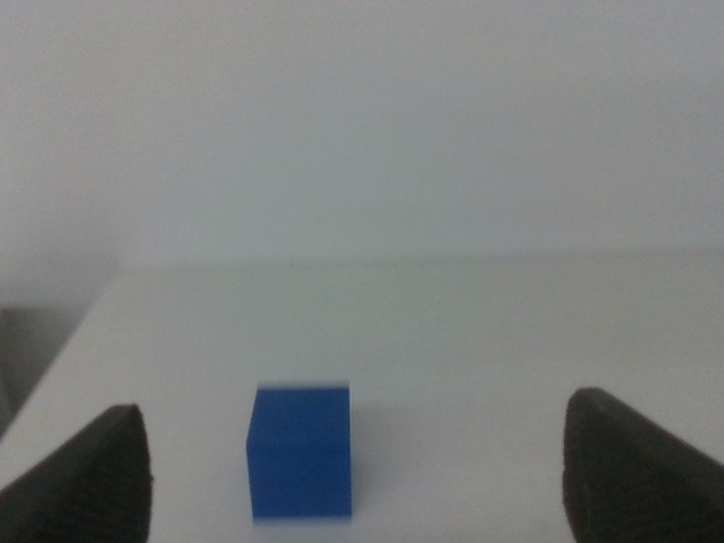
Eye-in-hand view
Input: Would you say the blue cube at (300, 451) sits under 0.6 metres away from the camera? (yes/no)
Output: Yes
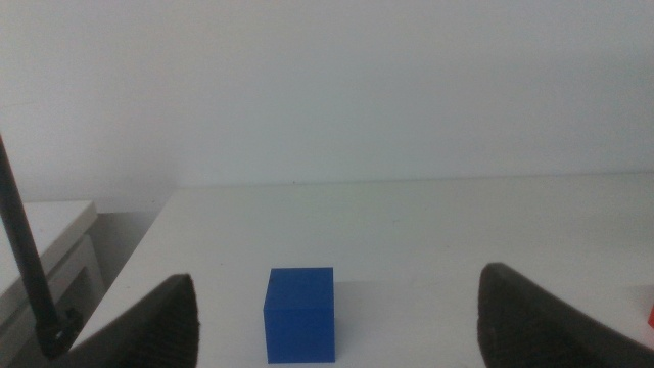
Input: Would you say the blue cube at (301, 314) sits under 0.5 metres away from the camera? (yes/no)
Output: Yes
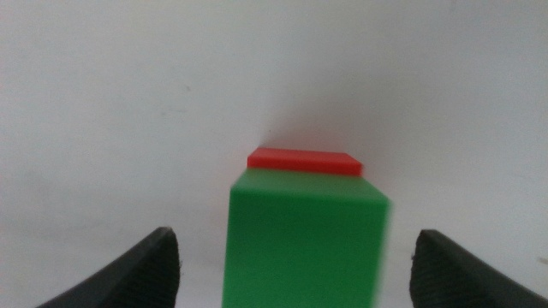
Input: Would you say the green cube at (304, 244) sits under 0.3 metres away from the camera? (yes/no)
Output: Yes
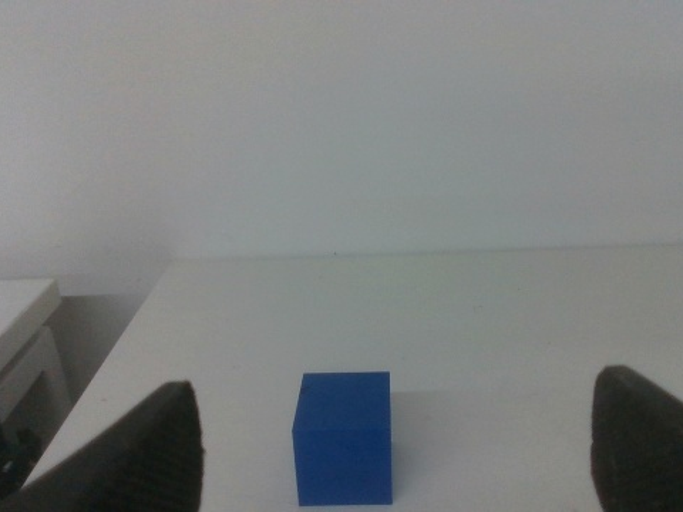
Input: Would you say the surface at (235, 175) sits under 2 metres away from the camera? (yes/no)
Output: Yes
